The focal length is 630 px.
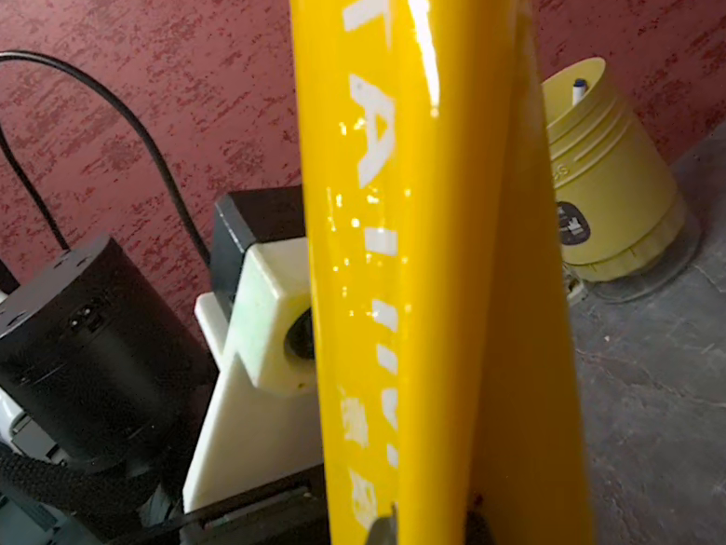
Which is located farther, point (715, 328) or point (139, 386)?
point (715, 328)

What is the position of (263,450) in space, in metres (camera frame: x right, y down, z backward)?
(-0.026, 0.044, -0.182)

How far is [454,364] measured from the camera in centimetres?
6.5

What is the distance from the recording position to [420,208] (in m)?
0.063

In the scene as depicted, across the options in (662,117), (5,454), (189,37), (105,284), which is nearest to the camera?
(105,284)

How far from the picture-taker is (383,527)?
0.093 m

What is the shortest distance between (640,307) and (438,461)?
458mm

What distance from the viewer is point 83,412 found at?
230 mm

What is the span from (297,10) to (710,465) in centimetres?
34.8

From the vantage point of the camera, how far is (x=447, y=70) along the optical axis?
0.191 ft

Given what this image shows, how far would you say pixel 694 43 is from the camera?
0.629m

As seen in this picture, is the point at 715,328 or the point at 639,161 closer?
the point at 715,328

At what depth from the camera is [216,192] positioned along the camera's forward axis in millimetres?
658

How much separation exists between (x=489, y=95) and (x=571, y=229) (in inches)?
17.15

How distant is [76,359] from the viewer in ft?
0.739

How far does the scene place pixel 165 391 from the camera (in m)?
0.241

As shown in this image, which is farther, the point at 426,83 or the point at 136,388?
the point at 136,388

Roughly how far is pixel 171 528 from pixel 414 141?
0.507ft

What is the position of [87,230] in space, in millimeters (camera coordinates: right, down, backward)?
(-277, -44, -668)

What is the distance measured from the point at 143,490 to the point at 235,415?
0.099 metres

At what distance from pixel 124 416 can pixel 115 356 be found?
0.020m

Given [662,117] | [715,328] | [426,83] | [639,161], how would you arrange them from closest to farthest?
[426,83]
[715,328]
[639,161]
[662,117]

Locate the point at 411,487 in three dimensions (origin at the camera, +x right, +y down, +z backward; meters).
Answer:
(0.006, 0.021, -0.070)
